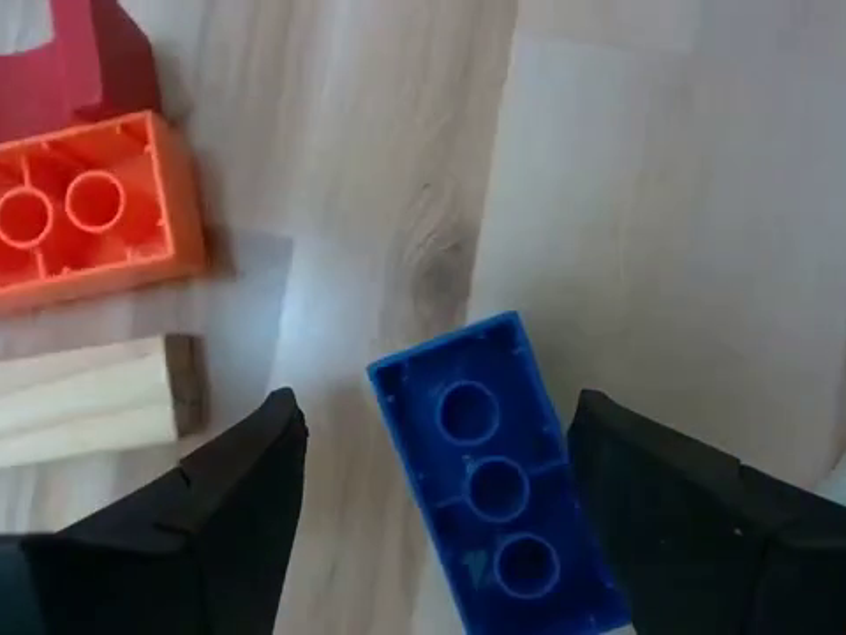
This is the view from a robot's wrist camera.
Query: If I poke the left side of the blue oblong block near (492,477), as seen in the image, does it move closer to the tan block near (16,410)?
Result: no
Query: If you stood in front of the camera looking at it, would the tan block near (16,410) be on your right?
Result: yes
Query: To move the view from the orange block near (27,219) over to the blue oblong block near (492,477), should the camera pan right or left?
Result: right
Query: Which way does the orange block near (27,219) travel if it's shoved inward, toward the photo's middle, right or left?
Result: right
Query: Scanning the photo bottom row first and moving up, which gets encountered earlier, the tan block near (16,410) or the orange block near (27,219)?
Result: the tan block
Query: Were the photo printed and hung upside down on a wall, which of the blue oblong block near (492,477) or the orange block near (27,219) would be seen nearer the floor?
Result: the orange block
